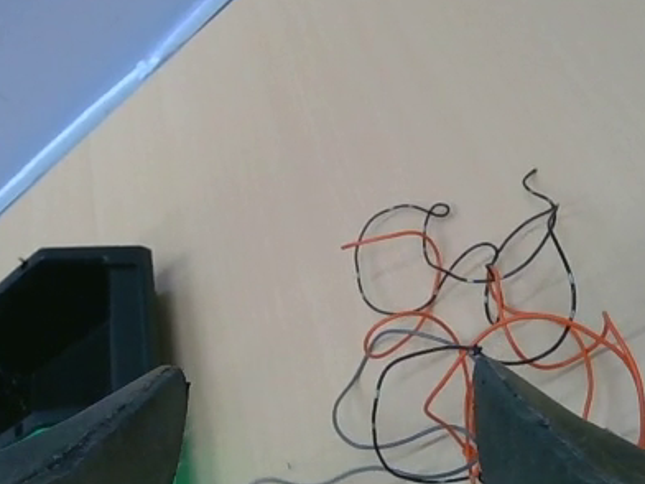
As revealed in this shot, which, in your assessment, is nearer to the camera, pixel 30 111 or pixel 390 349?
pixel 390 349

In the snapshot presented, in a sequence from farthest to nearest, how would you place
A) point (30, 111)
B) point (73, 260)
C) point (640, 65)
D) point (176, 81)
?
1. point (30, 111)
2. point (176, 81)
3. point (73, 260)
4. point (640, 65)

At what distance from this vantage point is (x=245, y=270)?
410 mm

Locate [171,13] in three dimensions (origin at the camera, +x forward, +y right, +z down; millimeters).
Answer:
(568, -126, -190)

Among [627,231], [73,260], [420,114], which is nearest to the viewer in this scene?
[627,231]

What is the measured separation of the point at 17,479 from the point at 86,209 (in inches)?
19.80

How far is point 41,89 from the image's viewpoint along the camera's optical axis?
23.57 inches

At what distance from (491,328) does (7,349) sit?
338mm

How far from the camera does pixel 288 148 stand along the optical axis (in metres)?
0.427

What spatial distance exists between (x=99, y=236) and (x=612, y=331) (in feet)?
1.321

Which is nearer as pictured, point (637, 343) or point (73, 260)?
point (637, 343)

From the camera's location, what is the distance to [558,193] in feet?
0.982

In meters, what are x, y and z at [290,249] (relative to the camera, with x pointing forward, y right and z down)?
(0.393, -0.019, 0.005)

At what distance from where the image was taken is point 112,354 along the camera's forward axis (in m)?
0.386

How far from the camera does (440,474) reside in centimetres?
28.4

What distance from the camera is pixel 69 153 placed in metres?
0.611

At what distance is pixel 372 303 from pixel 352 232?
47 mm

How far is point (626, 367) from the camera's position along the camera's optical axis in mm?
253

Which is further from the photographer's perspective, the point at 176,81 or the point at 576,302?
the point at 176,81

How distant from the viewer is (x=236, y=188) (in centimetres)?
44.5

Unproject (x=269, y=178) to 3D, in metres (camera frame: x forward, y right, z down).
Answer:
(0.428, -0.034, -0.040)

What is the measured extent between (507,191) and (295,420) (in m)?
0.162

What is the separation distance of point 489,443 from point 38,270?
357mm
